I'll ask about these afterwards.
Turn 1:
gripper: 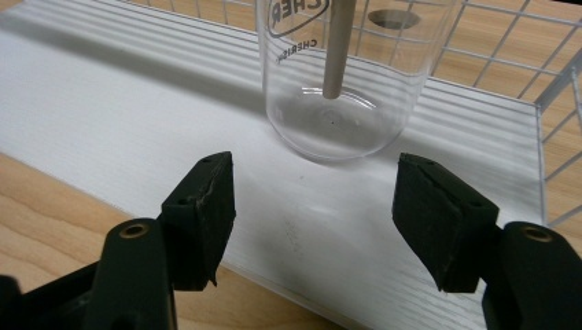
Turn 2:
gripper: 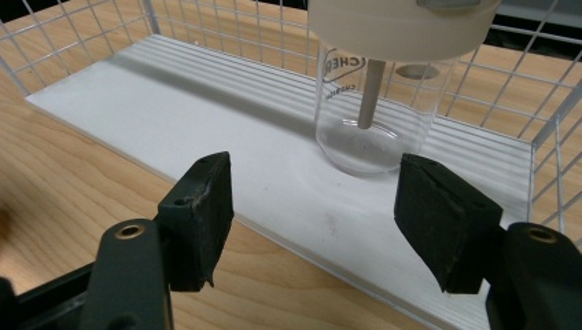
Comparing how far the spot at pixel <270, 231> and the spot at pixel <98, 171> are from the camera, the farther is the spot at pixel <98, 171>.
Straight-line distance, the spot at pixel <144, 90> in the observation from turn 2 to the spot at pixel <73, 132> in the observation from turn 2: 70 millimetres.
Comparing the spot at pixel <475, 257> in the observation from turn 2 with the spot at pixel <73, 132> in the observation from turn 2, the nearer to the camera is the spot at pixel <475, 257> in the observation from turn 2.
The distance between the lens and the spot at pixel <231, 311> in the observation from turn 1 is 121 millimetres.
